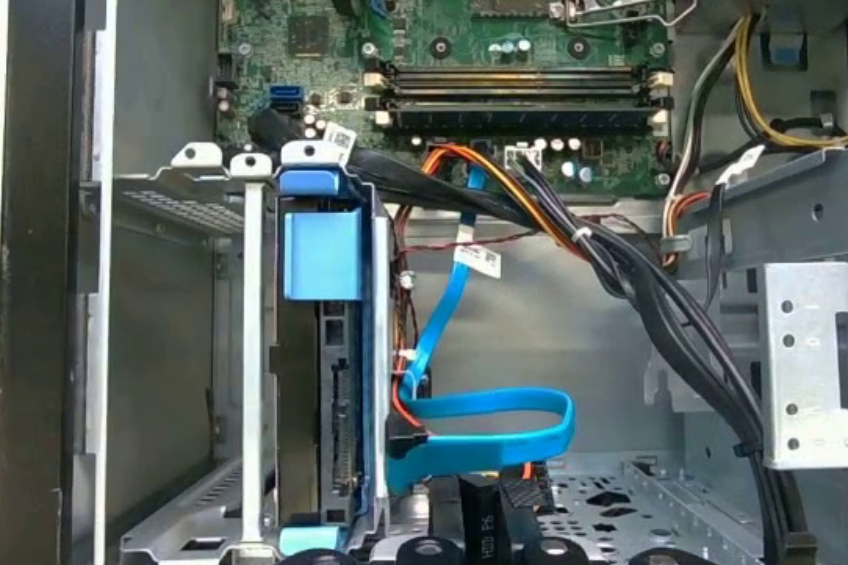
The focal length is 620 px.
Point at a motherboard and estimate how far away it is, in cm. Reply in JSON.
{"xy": [492, 13], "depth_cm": 33.5}
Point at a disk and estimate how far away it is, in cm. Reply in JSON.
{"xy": [323, 263], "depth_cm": 18.5}
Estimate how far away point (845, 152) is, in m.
0.20
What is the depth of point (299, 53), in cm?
33.2
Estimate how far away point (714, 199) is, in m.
0.27
